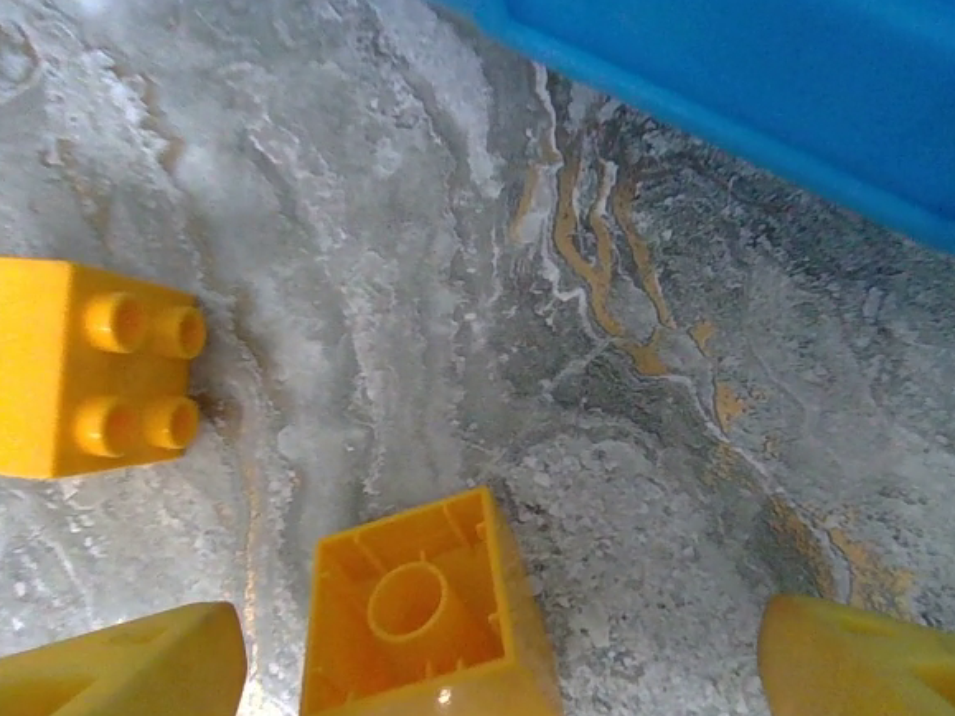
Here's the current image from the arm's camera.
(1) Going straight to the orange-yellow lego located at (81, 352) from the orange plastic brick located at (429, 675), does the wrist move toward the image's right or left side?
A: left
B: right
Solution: A: left
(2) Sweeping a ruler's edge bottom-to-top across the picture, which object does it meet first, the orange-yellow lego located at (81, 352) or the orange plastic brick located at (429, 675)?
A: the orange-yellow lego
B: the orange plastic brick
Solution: B: the orange plastic brick
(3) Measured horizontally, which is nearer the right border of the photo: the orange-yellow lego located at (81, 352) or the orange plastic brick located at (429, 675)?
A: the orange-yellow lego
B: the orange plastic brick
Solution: B: the orange plastic brick
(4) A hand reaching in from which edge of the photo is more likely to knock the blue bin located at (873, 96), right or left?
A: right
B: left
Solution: A: right
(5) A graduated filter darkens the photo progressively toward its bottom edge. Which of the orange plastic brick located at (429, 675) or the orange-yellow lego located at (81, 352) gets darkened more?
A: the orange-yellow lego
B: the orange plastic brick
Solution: B: the orange plastic brick
